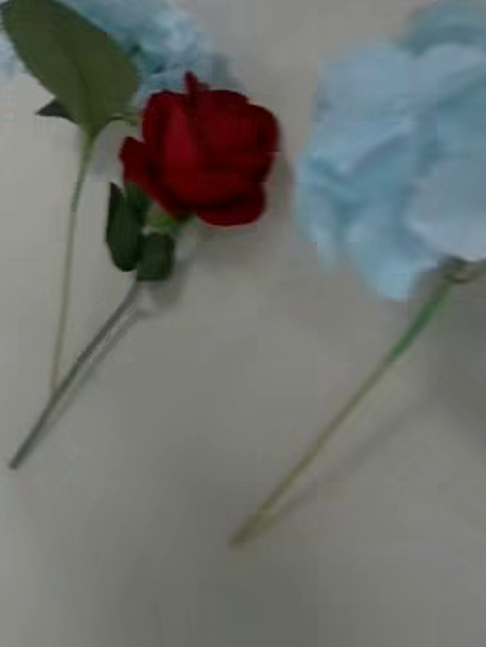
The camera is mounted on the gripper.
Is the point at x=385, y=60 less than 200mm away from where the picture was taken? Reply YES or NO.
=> NO.
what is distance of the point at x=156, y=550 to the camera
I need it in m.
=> 0.428
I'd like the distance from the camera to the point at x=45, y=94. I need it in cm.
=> 61.3
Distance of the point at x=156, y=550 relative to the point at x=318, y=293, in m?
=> 0.178
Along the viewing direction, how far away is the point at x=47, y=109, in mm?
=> 525
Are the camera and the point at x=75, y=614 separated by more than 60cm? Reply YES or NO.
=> NO.
